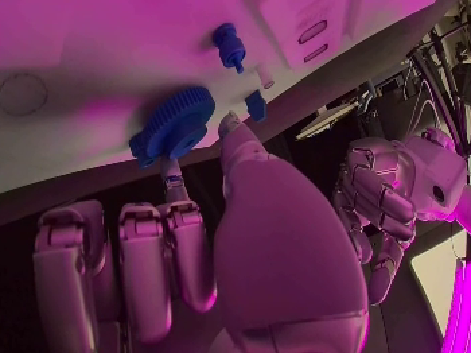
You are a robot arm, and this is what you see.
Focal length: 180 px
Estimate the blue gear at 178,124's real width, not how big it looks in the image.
It measures about 4 centimeters.
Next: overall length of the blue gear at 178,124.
About 7 centimeters, I think.
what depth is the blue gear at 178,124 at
It's 13 centimeters away.
